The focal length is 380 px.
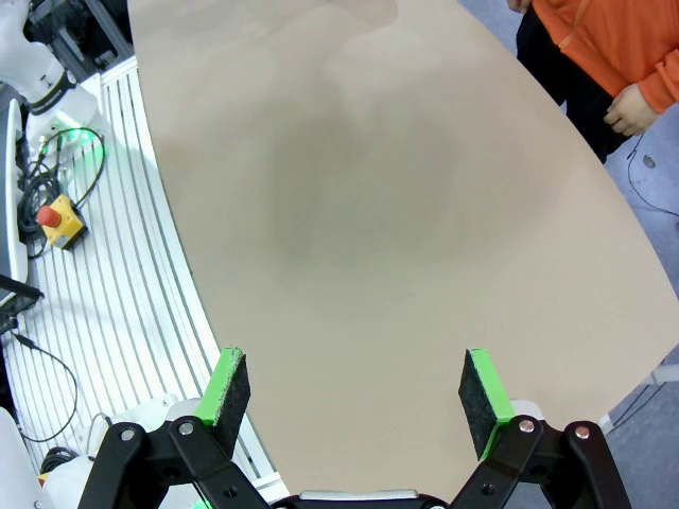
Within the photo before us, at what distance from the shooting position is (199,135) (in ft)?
1.725

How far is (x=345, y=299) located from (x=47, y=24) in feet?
6.508

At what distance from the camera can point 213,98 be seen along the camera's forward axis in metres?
0.545

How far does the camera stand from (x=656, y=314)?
1.352ft

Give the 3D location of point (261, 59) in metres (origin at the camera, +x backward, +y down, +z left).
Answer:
(-0.564, -0.331, 0.130)

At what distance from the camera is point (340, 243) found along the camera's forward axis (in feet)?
1.527

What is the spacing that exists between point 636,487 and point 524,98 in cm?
157.2

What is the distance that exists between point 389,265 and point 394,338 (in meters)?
0.086

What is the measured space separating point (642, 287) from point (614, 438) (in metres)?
1.136

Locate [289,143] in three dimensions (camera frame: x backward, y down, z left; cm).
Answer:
(-51.0, -16.3, 7.1)

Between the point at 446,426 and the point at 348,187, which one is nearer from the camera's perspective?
the point at 446,426

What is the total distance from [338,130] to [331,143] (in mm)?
24

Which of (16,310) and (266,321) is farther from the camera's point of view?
(16,310)

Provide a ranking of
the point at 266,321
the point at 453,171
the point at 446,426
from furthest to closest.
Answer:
the point at 453,171 > the point at 266,321 > the point at 446,426

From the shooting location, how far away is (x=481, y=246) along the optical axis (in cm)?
45.5

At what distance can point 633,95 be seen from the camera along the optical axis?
0.538 metres

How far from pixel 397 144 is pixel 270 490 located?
54.3 centimetres

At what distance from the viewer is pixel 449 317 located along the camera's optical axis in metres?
0.433

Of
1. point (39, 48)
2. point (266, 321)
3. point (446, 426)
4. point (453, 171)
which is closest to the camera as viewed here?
point (446, 426)

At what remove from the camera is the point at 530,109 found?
20.14 inches

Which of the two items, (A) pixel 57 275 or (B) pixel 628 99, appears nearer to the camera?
(B) pixel 628 99

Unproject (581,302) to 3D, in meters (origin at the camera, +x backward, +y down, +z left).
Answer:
(-0.427, 0.052, -0.308)

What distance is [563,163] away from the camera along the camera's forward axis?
0.483 meters
